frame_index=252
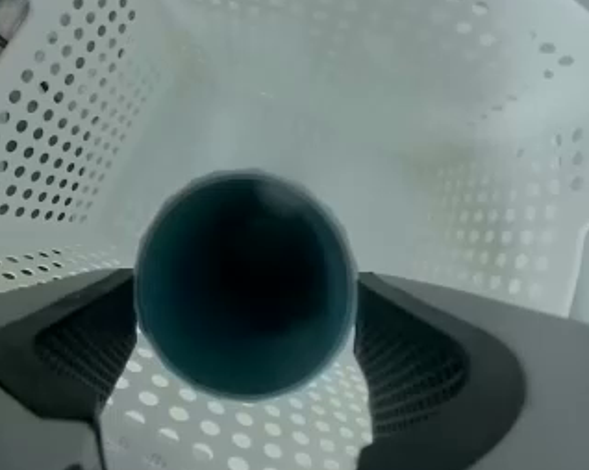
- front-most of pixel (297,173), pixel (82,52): pixel (82,52)
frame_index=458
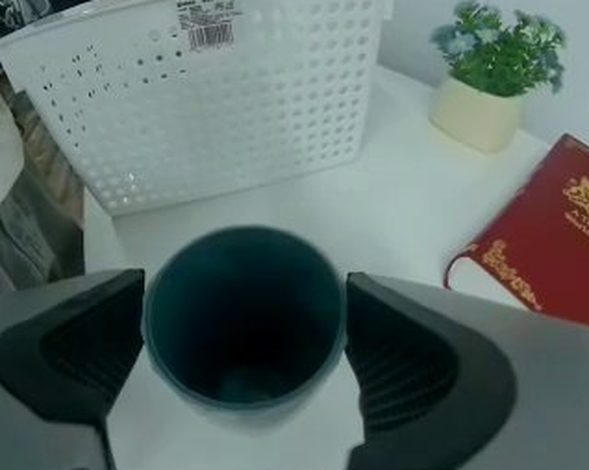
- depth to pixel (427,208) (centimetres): 29.6
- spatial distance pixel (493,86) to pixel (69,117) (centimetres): 46.9
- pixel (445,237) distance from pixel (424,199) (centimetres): 5.1
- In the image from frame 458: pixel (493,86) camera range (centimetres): 28.7
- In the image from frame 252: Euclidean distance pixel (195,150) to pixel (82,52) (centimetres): 14.3
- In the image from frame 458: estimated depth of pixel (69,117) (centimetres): 16.6
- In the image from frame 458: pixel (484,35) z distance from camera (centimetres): 25.9
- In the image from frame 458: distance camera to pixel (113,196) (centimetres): 25.2
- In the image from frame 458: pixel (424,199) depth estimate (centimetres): 30.4
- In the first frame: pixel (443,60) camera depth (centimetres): 14.4
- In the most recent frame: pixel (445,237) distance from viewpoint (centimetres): 27.6
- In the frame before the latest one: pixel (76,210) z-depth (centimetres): 20.9
